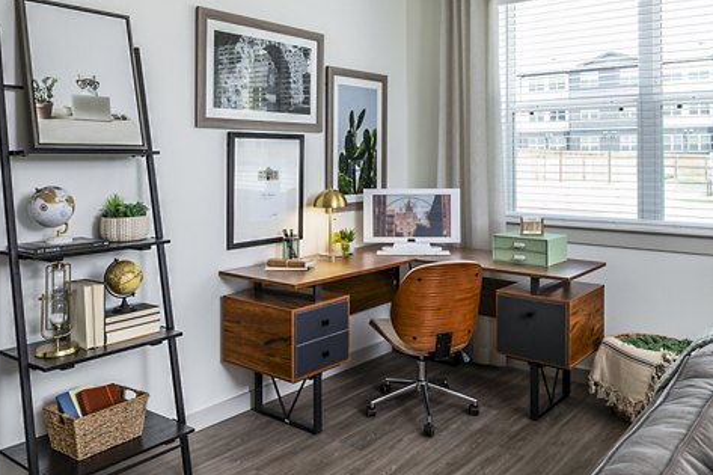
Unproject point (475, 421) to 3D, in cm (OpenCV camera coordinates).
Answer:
(61, 94, 332)

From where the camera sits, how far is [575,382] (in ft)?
12.6

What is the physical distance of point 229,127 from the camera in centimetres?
333

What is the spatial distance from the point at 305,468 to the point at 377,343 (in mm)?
1616

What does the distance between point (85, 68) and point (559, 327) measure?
2442mm

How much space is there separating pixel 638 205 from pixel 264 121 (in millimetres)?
2179

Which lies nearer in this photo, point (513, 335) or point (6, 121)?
point (6, 121)

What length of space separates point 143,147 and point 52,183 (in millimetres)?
389

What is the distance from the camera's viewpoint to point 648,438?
3.84 ft

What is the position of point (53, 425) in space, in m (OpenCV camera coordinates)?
(-1.15, 0.72, 2.55)

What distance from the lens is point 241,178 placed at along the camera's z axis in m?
3.40

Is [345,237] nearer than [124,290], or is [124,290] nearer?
[124,290]

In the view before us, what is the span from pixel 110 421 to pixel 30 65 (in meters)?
1.39

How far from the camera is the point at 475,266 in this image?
10.5ft

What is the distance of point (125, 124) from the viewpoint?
2.76m

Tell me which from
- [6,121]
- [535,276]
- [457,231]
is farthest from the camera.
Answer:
[457,231]

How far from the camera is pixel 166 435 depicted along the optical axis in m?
2.68

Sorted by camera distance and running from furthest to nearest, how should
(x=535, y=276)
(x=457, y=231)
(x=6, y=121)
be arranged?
1. (x=457, y=231)
2. (x=535, y=276)
3. (x=6, y=121)

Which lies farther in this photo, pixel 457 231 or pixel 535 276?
pixel 457 231

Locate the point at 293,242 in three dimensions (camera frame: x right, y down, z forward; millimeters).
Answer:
(-339, 24, 3523)

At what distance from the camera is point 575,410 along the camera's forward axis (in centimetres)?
342

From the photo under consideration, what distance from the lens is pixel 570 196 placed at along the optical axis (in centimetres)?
397

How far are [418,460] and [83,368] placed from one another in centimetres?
149
